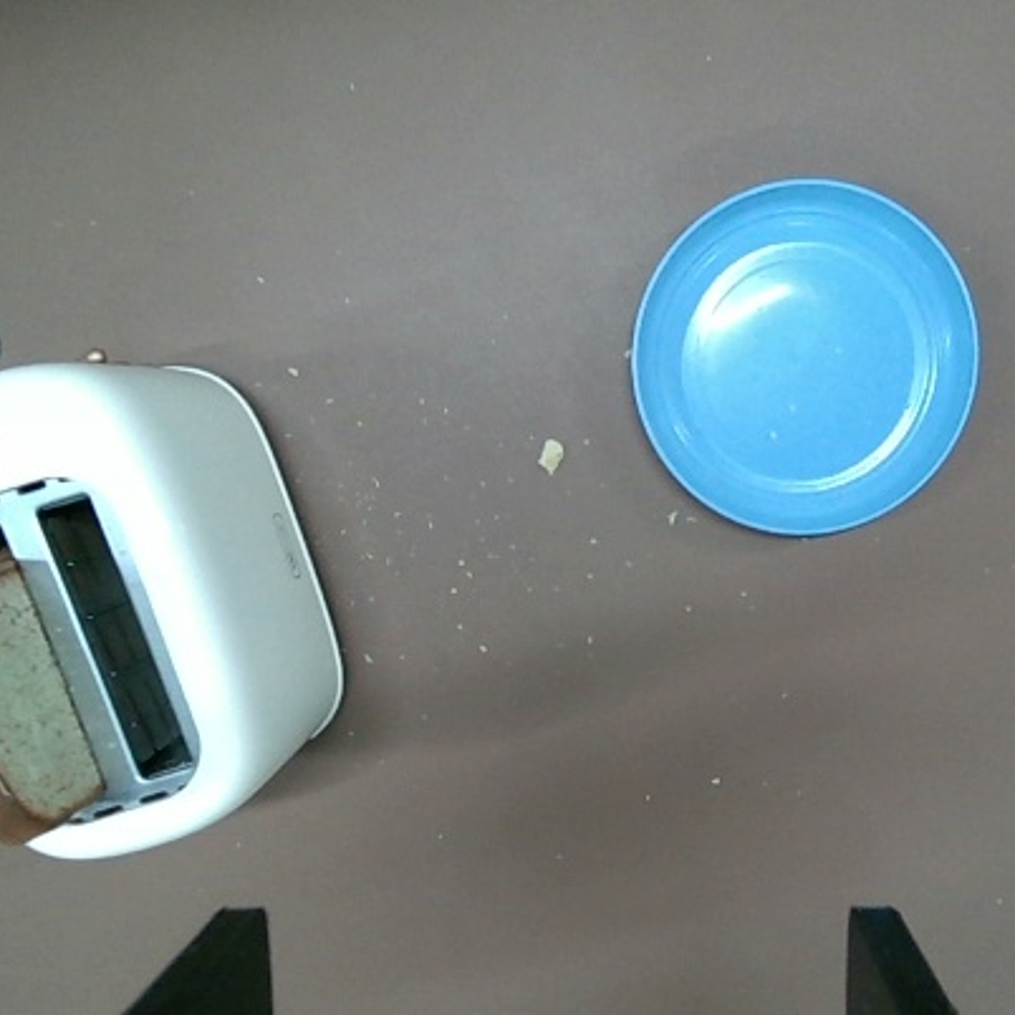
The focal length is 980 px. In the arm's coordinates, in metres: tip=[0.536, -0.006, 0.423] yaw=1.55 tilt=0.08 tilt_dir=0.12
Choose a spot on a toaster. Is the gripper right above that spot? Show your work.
Toaster: at (124, 478)
Going straight down, the gripper lands at: (599, 542)
Error right in the picture: about -0.200 m
Error up in the picture: about 0.056 m
Picture right, in the arm's axes = (cos(yaw), sin(yaw)) = (cos(1.55), sin(1.55)) = (0.021, 1.000)
Picture up, in the arm's axes = (-sin(yaw), cos(yaw)) = (-1.000, 0.021)
Move = error right * picture right + error up * picture up = -0.200 * (0.021, 1.000) + 0.056 * (-1.000, 0.021) = (-0.060, -0.199) m
Target = tip + move = (0.536, -0.006) + (-0.060, -0.199) = (0.476, -0.205) m
Length of the move = sqrt((-0.060)^2 + (-0.199)^2) = 0.208 m
Lined up (within 0.02 m)? 0.208 >= 0.02, so no
